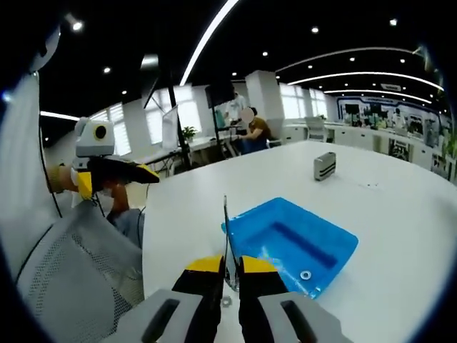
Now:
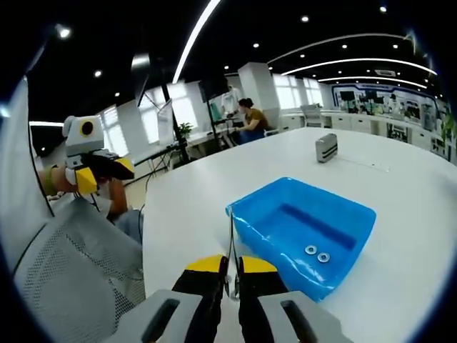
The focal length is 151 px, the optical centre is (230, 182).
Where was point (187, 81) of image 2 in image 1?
[194, 85]
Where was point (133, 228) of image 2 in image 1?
[133, 227]
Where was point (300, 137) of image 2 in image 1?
[300, 152]
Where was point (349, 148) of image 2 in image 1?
[347, 167]
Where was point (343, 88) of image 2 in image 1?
[348, 101]
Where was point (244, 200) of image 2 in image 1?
[238, 217]
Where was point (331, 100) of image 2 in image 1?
[336, 112]
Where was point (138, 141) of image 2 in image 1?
[141, 141]
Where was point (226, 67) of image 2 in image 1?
[234, 74]
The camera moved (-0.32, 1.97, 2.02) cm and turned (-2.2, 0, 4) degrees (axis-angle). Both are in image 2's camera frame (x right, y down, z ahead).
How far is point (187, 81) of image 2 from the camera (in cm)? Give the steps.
In image 1: (194, 85)
Lens distortion: too large to triangulate
Depth by eye ≈ 348.0 cm
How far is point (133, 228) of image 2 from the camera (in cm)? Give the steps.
In image 1: (133, 227)
Lens distortion: too large to triangulate
Depth by eye ≈ 62.3 cm
